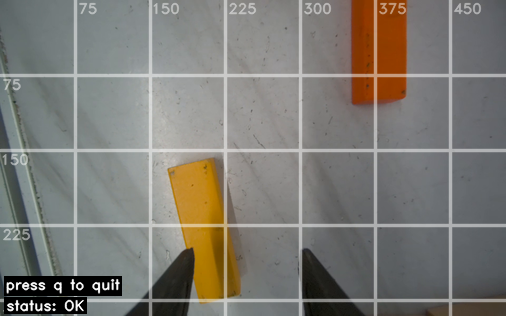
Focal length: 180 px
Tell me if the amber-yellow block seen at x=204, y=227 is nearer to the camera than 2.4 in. No.
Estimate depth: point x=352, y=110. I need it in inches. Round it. Approx. 5 in.
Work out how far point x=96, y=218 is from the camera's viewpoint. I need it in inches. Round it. Approx. 5 in.
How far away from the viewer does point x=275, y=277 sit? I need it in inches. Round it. Approx. 5 in.
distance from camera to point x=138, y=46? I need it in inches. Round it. Approx. 5 in.
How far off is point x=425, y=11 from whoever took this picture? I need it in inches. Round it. Approx. 5 in.
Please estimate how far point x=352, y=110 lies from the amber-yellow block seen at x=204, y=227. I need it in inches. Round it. Approx. 5 in.
